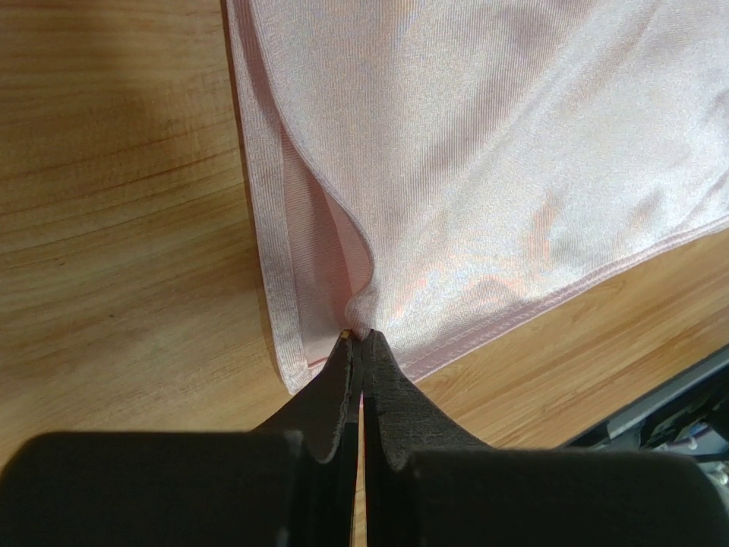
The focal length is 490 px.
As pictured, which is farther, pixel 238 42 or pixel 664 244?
pixel 664 244

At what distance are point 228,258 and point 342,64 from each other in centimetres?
5.5

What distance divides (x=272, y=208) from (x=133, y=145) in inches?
1.39

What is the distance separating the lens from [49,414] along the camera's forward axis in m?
0.130

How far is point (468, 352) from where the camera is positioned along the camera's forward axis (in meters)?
0.213

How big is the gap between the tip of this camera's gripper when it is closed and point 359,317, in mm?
12

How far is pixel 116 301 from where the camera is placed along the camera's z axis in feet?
0.391

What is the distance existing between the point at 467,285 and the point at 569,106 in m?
0.068

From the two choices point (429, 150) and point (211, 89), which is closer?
point (211, 89)

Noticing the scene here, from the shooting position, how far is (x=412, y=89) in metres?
0.124

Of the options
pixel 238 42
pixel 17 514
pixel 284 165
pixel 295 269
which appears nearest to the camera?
pixel 17 514

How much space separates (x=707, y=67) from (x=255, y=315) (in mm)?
178

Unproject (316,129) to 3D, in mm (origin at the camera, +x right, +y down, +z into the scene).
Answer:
(-11, -34, 117)

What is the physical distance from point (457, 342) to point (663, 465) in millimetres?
173

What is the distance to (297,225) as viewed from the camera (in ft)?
0.429

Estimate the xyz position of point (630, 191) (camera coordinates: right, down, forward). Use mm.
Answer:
(107, -33, 198)

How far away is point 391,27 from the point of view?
111mm

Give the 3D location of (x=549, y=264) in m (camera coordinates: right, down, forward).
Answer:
(0.075, -0.004, 0.200)

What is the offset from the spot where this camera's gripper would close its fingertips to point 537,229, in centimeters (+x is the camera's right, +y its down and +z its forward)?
(6.5, -3.7, 3.4)

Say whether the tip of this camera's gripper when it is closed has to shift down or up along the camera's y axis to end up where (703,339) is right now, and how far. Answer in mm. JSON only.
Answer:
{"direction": "down", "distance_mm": 29}

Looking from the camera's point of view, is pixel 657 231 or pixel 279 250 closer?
pixel 279 250

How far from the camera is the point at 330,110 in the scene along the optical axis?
11.6 centimetres

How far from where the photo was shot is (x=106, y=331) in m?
0.123

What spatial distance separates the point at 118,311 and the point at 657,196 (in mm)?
211

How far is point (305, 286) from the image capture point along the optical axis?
0.145 metres

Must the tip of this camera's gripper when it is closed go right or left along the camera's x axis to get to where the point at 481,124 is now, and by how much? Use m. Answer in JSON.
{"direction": "right", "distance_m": 0.034}

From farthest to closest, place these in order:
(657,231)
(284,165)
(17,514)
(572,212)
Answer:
(657,231)
(572,212)
(284,165)
(17,514)
